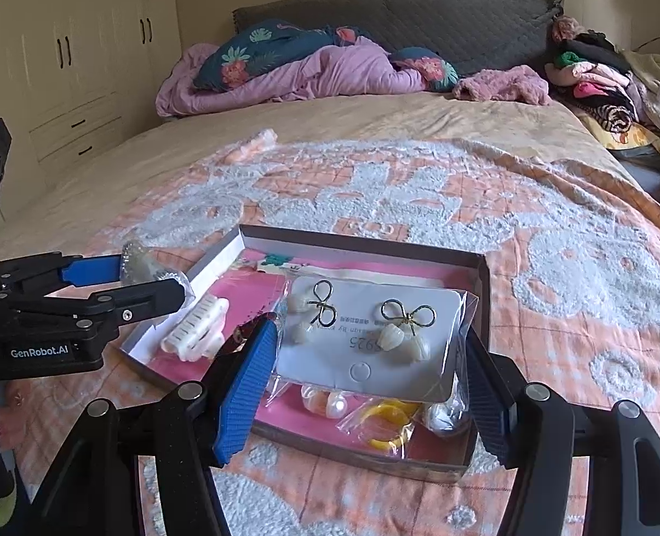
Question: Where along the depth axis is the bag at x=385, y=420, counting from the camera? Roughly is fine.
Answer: ~9 inches

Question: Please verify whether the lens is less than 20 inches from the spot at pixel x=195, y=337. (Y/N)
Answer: Y

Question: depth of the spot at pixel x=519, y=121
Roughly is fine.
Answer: ~34 inches

